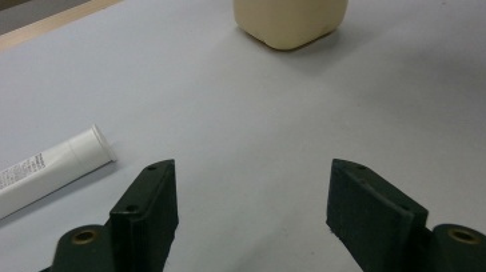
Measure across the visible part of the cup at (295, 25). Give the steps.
Actual span ~ 9.1 cm
Endpoints: (238, 25), (339, 25)
Span in the image = 339 - 238 = 101 px
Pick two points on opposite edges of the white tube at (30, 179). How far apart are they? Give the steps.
Actual span ~ 2.4 cm
Endpoints: (22, 162), (40, 198)
Span in the image = sqrt((40 - 22)**2 + (198 - 162)**2) = 40 px
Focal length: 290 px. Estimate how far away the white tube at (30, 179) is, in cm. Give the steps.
Distance = focal length * actual span / span in the image = 290 * 2.4 / 40 = 17.4 cm
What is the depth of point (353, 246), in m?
0.088
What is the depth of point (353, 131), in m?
0.195
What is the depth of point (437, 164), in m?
0.173
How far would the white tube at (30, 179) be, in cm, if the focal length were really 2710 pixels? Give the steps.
Distance = focal length * actual span / span in the image = 2710 * 2.4 / 40 = 162.6 cm
